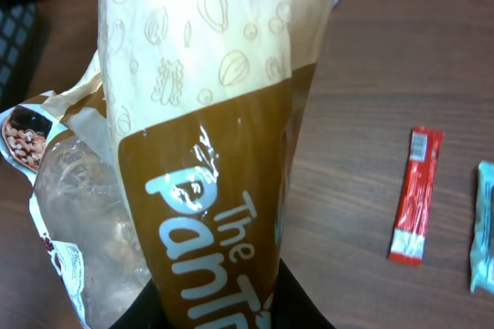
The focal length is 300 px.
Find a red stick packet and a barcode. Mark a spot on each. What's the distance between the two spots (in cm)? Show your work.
Red stick packet: pixel (407, 247), depth ≈ 31.7 cm
Barcode: pixel (419, 137), depth ≈ 34.6 cm
Offset across the image ≈ 12.5 cm
Depth offset = 34.6 − 31.7 = 2.9 cm
Total distance = √(offset across the image² + depth offset²) = √(12.5² + 2.9²) = 12.8 cm
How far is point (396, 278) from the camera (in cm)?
31.8
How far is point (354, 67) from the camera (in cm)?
39.0
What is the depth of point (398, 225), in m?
0.326
